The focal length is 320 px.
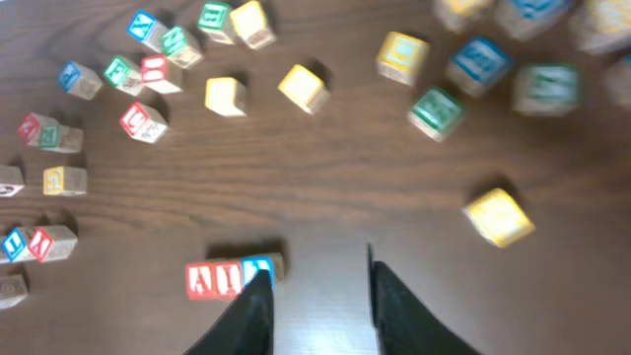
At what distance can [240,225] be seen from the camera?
336 millimetres

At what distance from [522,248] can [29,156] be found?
0.588 meters

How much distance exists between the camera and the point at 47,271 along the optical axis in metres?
0.397

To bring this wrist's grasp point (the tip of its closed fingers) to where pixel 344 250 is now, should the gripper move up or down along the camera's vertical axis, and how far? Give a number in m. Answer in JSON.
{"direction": "down", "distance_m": 0.036}

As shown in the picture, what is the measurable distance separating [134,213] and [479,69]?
15.21 inches

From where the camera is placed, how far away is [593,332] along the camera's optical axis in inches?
9.78

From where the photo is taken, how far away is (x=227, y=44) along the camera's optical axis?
0.365 meters

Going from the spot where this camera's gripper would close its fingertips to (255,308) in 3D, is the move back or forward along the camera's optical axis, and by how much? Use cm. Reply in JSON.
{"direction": "back", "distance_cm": 2.4}

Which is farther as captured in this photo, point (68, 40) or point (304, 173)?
point (68, 40)

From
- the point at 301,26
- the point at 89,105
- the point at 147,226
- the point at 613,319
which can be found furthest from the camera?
the point at 89,105

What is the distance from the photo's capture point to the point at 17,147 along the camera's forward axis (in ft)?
1.429

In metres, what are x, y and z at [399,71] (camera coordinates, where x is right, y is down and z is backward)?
(0.078, -0.094, -0.286)

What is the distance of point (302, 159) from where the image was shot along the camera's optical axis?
0.326m

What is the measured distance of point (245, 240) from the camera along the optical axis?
0.333 metres

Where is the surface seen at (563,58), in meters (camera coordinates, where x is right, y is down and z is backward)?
(0.218, -0.102, -0.275)

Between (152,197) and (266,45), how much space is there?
0.710 feet

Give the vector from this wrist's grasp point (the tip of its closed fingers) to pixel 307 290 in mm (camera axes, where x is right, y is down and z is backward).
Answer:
(-5, 76, -216)

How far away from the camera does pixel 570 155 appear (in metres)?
0.266

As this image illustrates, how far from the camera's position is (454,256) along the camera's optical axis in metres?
0.280

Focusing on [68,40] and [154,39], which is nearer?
[154,39]

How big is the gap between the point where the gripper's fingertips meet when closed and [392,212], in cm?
21.6

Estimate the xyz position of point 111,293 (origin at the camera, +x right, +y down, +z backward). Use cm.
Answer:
(-23.3, 13.6, -36.9)

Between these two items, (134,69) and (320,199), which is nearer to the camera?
(320,199)

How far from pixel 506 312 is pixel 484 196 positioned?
0.101 metres

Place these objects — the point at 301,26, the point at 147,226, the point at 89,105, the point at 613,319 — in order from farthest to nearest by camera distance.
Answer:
the point at 89,105, the point at 147,226, the point at 301,26, the point at 613,319

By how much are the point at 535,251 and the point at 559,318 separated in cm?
5.3

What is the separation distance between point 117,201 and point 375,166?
12.00 inches
